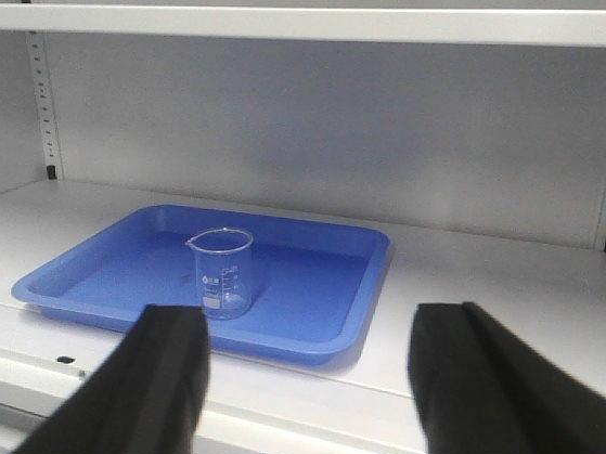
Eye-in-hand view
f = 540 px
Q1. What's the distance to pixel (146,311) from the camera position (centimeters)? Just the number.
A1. 11.2

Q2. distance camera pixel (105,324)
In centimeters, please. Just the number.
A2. 49.1

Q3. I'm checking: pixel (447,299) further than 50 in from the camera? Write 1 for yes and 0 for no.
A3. 0

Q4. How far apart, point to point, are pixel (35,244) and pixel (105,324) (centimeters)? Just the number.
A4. 24.8

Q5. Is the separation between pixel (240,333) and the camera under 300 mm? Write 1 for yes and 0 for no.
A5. 0

